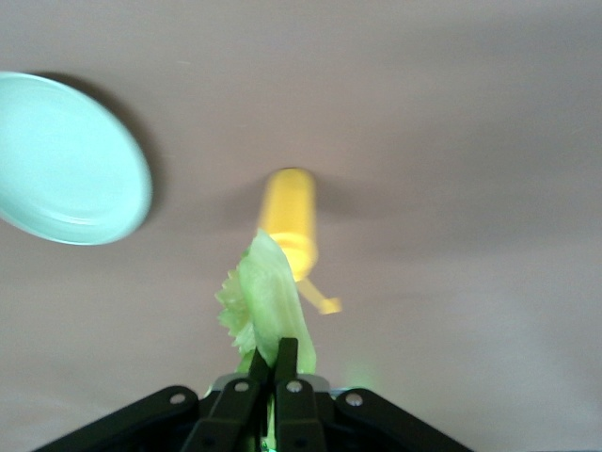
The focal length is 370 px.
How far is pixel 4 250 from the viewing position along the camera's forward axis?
19.16 inches

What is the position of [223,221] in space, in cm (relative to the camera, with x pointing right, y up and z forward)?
(-9.9, 0.7, 45.3)

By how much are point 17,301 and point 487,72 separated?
689 mm

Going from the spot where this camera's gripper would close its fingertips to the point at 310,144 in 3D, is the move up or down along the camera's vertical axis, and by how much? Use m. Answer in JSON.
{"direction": "up", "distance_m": 0.149}

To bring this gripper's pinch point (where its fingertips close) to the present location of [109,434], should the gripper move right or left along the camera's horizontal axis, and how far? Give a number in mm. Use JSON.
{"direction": "left", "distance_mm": 40}

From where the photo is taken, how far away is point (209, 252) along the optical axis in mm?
482

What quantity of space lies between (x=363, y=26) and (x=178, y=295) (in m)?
0.417

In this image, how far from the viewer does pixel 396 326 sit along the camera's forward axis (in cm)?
55.6

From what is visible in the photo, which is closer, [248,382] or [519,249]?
[248,382]

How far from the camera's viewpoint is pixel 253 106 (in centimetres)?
37.2

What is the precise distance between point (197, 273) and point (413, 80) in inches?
14.19

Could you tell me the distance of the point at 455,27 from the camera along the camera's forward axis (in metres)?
0.328

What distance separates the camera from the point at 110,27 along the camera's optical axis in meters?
0.333

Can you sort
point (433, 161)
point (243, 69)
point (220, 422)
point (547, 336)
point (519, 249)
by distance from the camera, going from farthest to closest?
point (547, 336)
point (519, 249)
point (433, 161)
point (243, 69)
point (220, 422)

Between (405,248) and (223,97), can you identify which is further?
(405,248)

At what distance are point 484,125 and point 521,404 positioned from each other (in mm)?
567

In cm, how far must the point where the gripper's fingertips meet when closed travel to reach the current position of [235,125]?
28.2

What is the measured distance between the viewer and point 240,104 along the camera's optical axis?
37.1 centimetres

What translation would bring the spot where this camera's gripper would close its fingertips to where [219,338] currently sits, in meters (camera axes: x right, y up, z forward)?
(-0.122, -0.117, 0.415)

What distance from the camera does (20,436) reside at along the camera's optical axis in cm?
76.0

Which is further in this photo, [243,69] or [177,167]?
[177,167]

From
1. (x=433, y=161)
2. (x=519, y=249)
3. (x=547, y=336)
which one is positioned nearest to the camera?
(x=433, y=161)

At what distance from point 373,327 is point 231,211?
0.933 ft

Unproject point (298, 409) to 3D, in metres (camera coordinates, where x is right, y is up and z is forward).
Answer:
(-0.001, -0.052, 0.104)

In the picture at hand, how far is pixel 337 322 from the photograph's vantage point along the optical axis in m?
0.553

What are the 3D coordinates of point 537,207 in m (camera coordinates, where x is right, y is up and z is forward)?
(0.281, 0.024, 0.433)

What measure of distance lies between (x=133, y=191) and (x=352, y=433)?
39.5 centimetres
